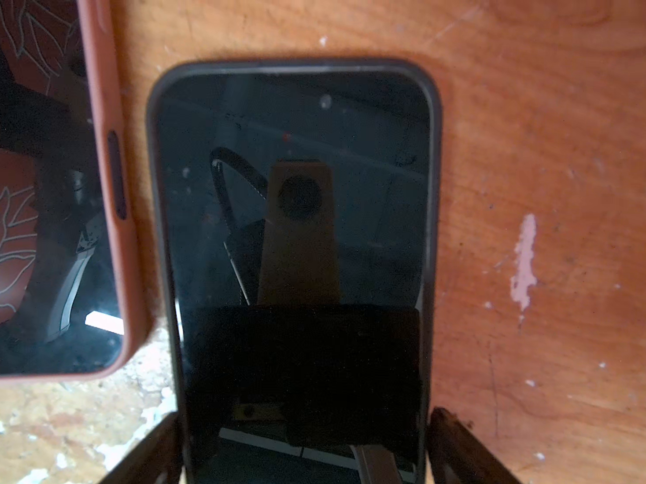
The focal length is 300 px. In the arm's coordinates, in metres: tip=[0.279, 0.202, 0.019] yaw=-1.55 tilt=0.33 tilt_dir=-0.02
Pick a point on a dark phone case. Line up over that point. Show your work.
Dark phone case: pixel (293, 206)
Where the gripper would land: (305, 424)
Offset right in the image ~ -0.003 m
Offset up in the image ~ 0.064 m
Image right, in the arm's axes = (cos(yaw), sin(yaw)) = (cos(-1.55), sin(-1.55)) = (0.021, -1.000)
Image up, in the arm's axes = (-sin(yaw), cos(yaw)) = (1.000, 0.021)
Move = offset right * image right + offset up * image up = -0.003 * (0.021, -1.000) + 0.064 * (1.000, 0.021) = (0.064, 0.004) m
Goal = tip + move = (0.279, 0.202) + (0.064, 0.004) = (0.343, 0.206) m
Length of the move = sqrt(0.064**2 + 0.004**2) = 0.064 m
Lined up to begin with (within 0.02 m)? 0.064 >= 0.02, so no
